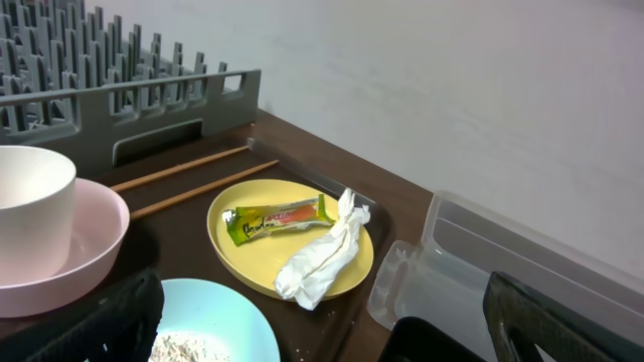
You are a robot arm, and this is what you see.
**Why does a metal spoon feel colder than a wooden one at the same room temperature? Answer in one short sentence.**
Metal conducts heat away from your skin faster than wood does.

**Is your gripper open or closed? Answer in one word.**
Open

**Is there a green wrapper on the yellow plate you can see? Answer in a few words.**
Yes, there is.

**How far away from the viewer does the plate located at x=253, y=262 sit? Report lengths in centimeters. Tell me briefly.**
Seen from the camera, the plate located at x=253, y=262 lies at a depth of 32.6 centimetres.

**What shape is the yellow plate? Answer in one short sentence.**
The yellow plate is round.

